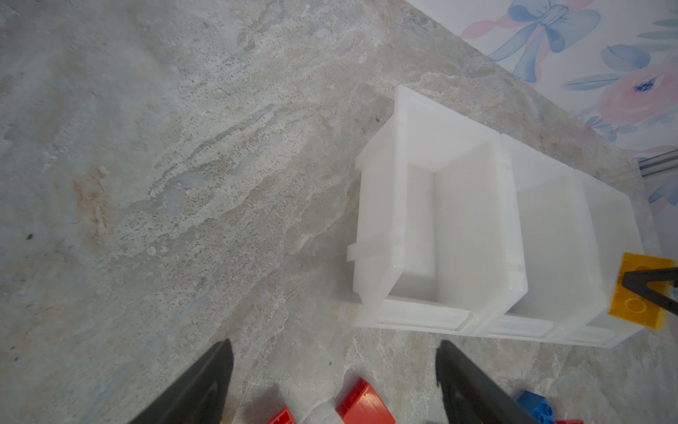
If this photo were mirrored left-to-right, would the blue lego seen at (533, 402) then appear to the left of the red lego seen at (361, 408)?
yes
Which way should the camera turn, left or right, for the blue lego seen at (533, 402) to still be visible after whatever is at the centre of the current view has left the frame?
right
